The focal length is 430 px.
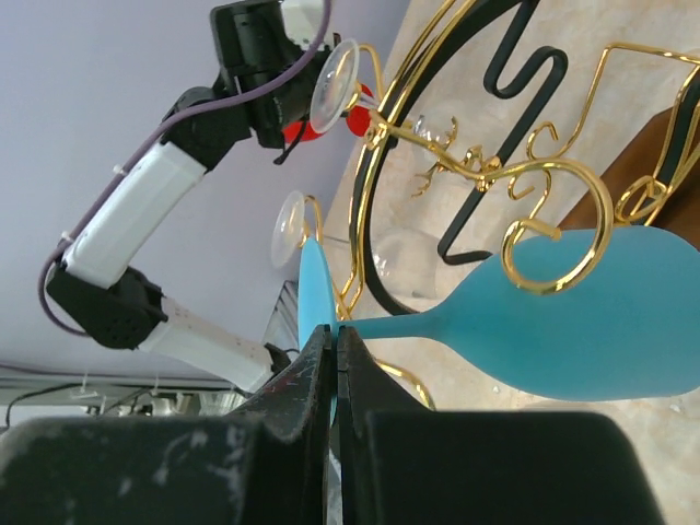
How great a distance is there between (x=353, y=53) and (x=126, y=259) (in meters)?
0.34

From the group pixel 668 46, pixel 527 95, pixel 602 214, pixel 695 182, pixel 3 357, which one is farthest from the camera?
pixel 3 357

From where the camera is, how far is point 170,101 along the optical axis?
28.33 inches

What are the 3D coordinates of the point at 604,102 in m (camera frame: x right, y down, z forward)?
(0.255, -0.164, 0.425)

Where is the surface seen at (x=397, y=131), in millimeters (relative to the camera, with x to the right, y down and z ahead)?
(24, -68, 218)

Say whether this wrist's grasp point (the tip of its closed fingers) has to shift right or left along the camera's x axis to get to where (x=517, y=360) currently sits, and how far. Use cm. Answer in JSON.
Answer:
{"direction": "right", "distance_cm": 6.8}

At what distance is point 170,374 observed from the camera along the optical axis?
93.0 centimetres

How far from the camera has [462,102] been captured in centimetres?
59.6

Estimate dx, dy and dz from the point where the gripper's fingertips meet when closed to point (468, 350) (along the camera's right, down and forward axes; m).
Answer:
(0.050, 0.013, 0.020)

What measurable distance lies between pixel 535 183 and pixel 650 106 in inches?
4.88

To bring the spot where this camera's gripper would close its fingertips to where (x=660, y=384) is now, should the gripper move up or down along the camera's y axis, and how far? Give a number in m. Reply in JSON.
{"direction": "down", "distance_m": 0.028}

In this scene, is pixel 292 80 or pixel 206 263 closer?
pixel 292 80

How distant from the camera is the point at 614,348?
0.16 metres

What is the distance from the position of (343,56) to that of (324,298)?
22.9 cm

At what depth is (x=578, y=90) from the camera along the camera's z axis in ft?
1.48

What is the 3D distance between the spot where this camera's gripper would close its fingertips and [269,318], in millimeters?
903

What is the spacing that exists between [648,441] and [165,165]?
0.50 m

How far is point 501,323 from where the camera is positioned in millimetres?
165

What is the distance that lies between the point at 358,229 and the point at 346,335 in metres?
0.14

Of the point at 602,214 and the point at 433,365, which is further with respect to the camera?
the point at 433,365

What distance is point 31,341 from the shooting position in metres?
0.81

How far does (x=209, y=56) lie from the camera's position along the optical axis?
0.71 metres

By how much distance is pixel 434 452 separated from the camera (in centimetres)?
3.2

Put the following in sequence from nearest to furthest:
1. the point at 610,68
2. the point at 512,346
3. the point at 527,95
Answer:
the point at 512,346 → the point at 610,68 → the point at 527,95

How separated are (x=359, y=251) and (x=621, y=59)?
0.36m

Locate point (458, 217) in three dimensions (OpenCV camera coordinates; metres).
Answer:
(0.073, -0.033, 0.287)

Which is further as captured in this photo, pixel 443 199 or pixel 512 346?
pixel 443 199
